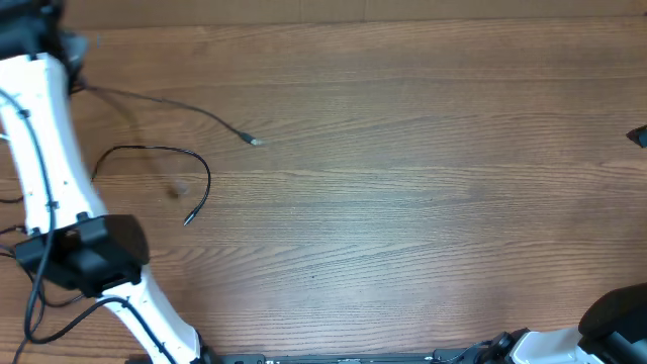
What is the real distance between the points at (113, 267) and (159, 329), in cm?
13.2
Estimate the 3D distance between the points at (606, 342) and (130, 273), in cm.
51.1
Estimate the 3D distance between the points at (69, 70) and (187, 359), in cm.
42.6
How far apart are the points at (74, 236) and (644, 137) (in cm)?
74.8
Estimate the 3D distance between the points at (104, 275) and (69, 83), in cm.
29.0
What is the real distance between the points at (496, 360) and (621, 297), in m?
0.288
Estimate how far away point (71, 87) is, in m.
0.643
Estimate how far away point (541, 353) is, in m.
0.599
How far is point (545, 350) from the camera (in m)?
0.592
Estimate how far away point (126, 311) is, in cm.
57.0
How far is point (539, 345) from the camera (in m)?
0.622
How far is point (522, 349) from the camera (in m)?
0.655
